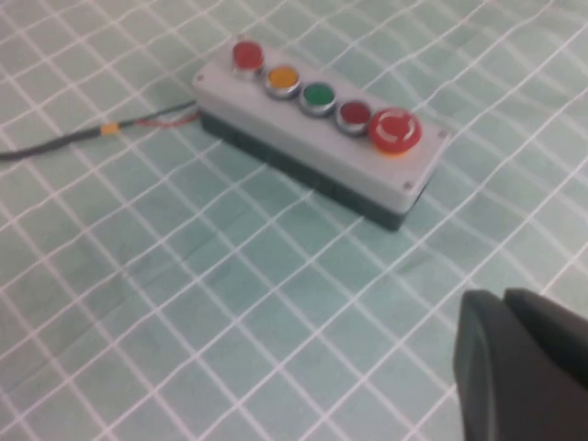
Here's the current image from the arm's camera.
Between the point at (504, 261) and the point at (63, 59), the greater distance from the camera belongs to the point at (63, 59).
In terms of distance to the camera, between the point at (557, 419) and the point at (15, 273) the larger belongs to the point at (15, 273).
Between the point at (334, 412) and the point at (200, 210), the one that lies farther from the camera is the point at (200, 210).
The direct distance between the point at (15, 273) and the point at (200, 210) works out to one hundred fifty-three millimetres.
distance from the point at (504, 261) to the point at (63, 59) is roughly four hundred fifty-five millimetres
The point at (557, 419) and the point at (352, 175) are three hundred sixty-three millimetres apart.
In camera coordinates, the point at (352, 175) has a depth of four hundred twenty-eight millimetres.
